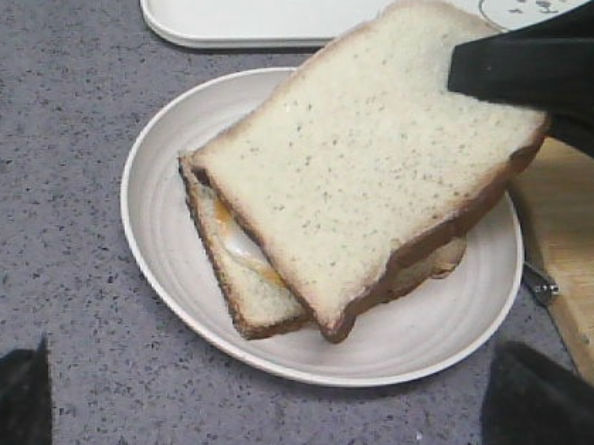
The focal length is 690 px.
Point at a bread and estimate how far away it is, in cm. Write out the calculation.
Location: (363, 166)
Endpoints: (308, 60), (452, 237)
Size in the image = √((452 − 308)² + (237 − 60)²) = 228 px
Real size ≈ 10.3 cm
Depth = focal length × real size ÷ size in the image = 690 × 10.3 ÷ 228 = 31.2 cm
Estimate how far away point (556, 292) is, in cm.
34.5
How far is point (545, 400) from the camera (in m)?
0.089
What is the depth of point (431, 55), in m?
0.309
